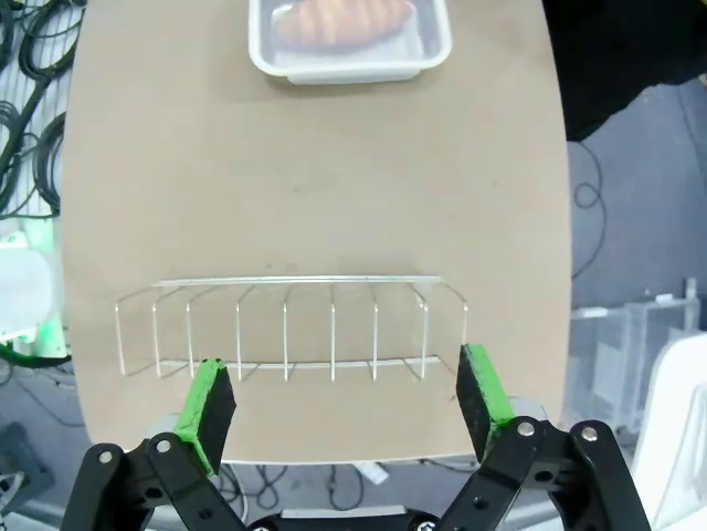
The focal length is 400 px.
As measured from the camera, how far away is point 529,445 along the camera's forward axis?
85mm

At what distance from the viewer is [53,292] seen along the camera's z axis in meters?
0.543

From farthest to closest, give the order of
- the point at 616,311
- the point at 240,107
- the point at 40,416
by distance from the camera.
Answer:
1. the point at 40,416
2. the point at 616,311
3. the point at 240,107

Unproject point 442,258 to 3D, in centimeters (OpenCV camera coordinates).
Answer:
(8.8, -1.4, 40.9)

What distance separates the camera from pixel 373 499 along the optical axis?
1.399m

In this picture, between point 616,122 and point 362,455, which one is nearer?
point 362,455

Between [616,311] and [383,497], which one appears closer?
[616,311]

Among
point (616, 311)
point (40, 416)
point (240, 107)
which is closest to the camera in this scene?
point (240, 107)

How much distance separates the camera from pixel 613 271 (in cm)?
125.9

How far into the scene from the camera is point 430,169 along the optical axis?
0.405 meters

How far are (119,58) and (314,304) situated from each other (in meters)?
0.392

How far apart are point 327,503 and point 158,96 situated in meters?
1.480

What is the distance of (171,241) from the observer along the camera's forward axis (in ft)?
1.322

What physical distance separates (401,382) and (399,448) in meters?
0.080

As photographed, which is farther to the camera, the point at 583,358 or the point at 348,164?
the point at 583,358

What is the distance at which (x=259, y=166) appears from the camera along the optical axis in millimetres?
402

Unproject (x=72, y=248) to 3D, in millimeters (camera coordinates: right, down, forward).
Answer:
(-342, -28, 400)

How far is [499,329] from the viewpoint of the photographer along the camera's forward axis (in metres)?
0.414

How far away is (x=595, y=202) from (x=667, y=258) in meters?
0.432

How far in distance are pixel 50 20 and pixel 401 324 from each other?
0.779 metres

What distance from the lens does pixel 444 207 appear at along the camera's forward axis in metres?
0.407

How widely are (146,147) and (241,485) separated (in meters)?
1.382

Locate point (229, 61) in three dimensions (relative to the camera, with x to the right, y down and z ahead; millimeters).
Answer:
(-145, -237, 397)
